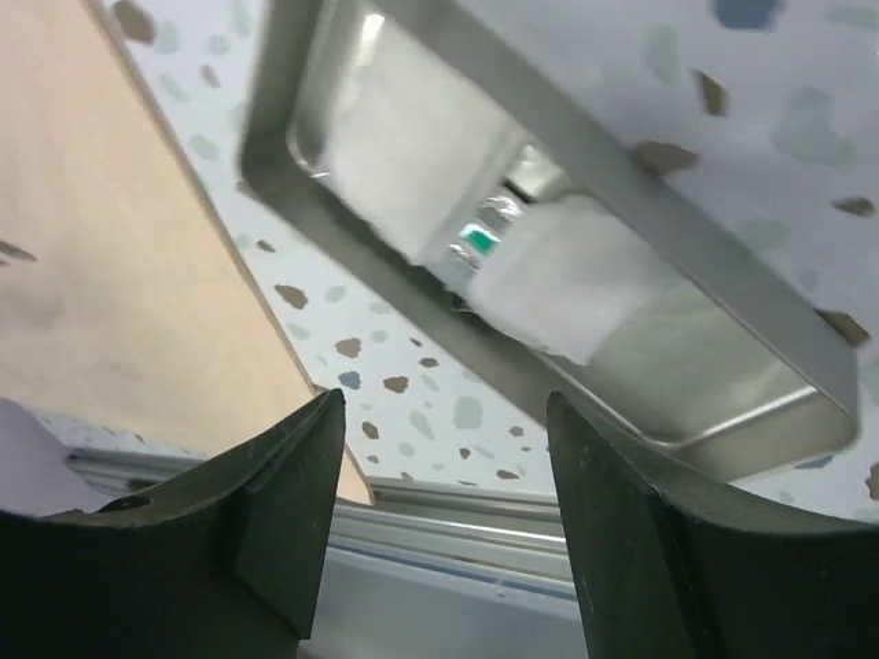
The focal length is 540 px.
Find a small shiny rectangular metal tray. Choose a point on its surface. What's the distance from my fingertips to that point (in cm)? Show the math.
Where the fingertips would meet: at (445, 403), depth ~ 14.9 cm
Small shiny rectangular metal tray: at (749, 397), depth ~ 18.7 cm
Forward = object depth - fingertip depth = 18.7 - 14.9 = 3.8 cm
Right of the fingertips ~ 10.6 cm
Down from the fingertips ~ 0.3 cm
Straight-line distance = sqrt(forward**2 + right**2 + down**2) = sqrt(3.8**2 + 10.6**2 + 0.3**2) = 11.3 cm
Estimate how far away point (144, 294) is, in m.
0.337
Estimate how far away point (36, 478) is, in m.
0.750
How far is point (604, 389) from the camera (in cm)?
21.6
